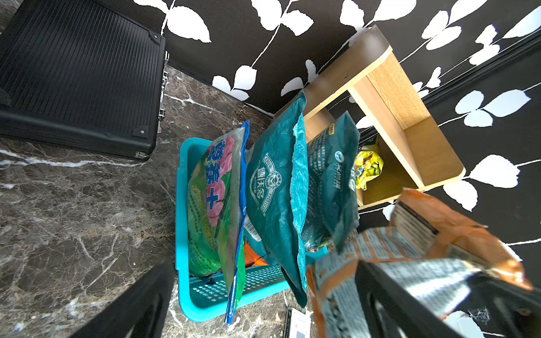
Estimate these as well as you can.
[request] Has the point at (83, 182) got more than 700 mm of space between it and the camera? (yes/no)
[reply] no
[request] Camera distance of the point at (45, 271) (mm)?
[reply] Around 238 mm.
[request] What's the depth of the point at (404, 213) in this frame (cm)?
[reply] Its depth is about 23 cm.
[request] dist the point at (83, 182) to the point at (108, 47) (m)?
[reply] Somewhere around 0.23 m.
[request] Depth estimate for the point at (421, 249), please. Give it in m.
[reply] Its depth is about 0.20 m.
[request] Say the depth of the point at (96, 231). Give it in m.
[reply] Roughly 0.28 m from the viewpoint.
